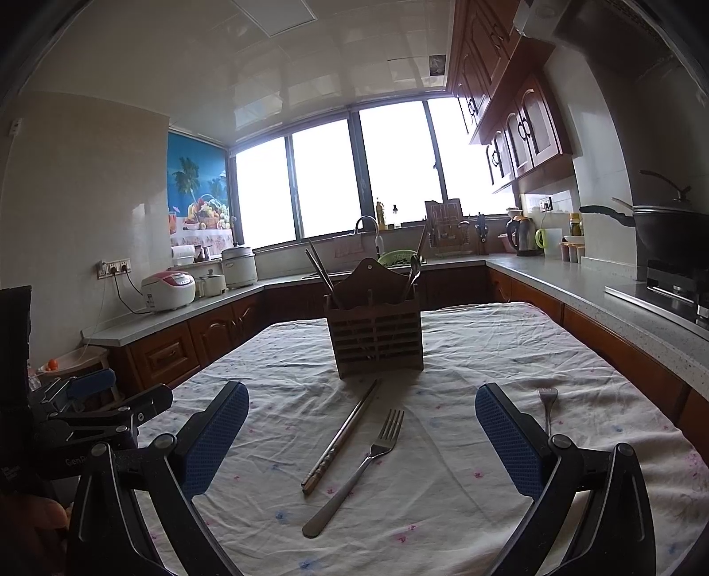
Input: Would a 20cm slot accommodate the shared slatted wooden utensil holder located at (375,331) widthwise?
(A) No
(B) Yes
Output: (B)
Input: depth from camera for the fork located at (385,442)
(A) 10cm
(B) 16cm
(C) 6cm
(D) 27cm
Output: (D)
